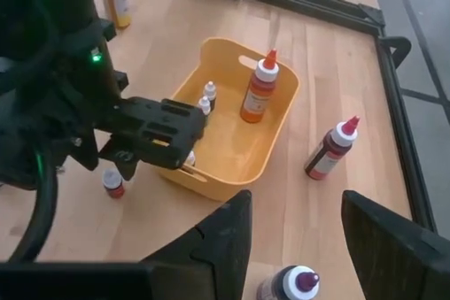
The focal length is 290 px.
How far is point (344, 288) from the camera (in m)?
0.340
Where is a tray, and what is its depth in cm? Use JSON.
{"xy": [229, 124], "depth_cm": 41.5}
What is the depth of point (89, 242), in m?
0.295
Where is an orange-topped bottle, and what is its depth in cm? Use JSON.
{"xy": [260, 80], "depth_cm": 36.5}
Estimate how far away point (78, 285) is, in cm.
3.6
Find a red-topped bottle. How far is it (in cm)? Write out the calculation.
Pixel: (333, 145)
Edges: (323, 138), (343, 155)
Size in the image = sqrt((343 - 323)**2 + (155 - 138)**2) = 26 px
Actual size ~ 3.1 cm
Distance from the camera = focal length * actual size / size in the image = 290 * 3.1 / 26 = 34.6 cm
